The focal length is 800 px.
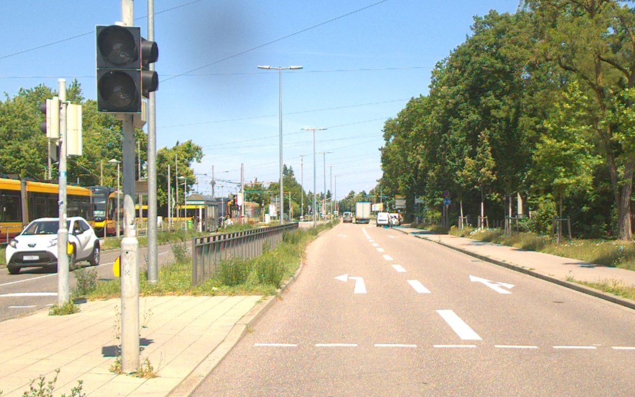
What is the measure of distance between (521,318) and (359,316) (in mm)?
2405

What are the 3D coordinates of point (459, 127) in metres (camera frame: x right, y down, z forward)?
(10.58, -5.03, 59.20)

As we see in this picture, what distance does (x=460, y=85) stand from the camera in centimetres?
6153

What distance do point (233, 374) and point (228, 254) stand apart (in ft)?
36.4

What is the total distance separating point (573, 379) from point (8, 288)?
572 inches

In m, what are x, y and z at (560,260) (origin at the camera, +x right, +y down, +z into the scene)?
(7.46, 1.82, 24.29)

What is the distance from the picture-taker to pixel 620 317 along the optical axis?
11.8 metres

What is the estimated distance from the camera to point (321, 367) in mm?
8012

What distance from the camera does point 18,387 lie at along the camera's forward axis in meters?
6.71

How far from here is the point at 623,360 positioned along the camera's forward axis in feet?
27.3

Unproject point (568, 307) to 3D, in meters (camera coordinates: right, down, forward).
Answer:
(4.16, 1.73, 13.11)

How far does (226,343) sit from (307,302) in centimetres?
472

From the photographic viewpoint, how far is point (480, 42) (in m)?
60.1

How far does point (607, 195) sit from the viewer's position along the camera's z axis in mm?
42202

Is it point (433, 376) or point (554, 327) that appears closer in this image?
point (433, 376)

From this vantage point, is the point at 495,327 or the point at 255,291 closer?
the point at 495,327

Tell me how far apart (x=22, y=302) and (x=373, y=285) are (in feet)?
23.0

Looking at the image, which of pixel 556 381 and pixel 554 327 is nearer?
pixel 556 381

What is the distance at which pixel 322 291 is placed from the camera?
16128 mm

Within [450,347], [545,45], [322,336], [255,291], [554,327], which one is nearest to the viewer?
[450,347]

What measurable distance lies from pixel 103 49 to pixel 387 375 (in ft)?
12.6

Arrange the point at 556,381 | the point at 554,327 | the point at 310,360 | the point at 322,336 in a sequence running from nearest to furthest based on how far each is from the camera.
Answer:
the point at 556,381 < the point at 310,360 < the point at 322,336 < the point at 554,327

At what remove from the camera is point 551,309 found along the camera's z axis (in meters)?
12.8
